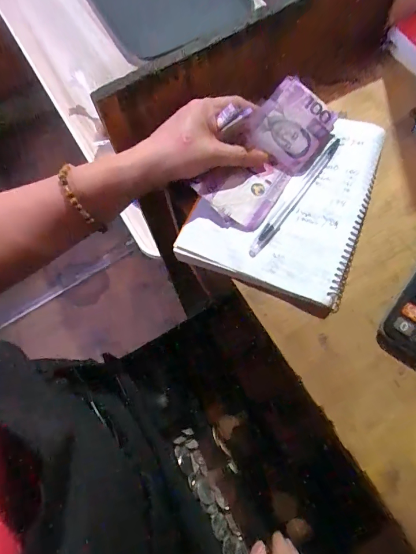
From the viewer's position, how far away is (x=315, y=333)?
0.966ft

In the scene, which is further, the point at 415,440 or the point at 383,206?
the point at 383,206

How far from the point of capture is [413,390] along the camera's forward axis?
0.270m

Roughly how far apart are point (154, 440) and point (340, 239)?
0.299 m

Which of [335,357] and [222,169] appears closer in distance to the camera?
[335,357]

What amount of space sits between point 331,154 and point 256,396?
0.920 feet

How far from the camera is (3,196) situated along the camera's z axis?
0.303m

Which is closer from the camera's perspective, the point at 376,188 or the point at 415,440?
the point at 415,440

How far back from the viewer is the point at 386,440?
0.853ft

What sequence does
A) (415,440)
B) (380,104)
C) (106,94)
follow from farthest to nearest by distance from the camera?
(380,104) → (106,94) → (415,440)

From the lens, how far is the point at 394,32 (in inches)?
15.74

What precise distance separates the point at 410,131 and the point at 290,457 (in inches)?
14.86

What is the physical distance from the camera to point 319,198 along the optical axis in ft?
1.103

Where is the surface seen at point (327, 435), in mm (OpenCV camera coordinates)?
(134, 178, 394)

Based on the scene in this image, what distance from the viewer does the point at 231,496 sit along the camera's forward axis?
15.40 inches

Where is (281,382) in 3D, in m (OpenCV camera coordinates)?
(0.086, 0.125, 0.416)

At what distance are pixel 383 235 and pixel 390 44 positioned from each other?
246 millimetres

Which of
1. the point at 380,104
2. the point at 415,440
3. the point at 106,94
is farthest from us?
the point at 380,104

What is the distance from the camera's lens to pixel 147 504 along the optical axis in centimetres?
37.9

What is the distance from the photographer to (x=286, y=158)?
344mm

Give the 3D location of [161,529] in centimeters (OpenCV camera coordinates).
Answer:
(-4.9, 26.7, 37.1)

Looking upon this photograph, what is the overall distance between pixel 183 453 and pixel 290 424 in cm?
12.8

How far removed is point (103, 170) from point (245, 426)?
0.314 meters
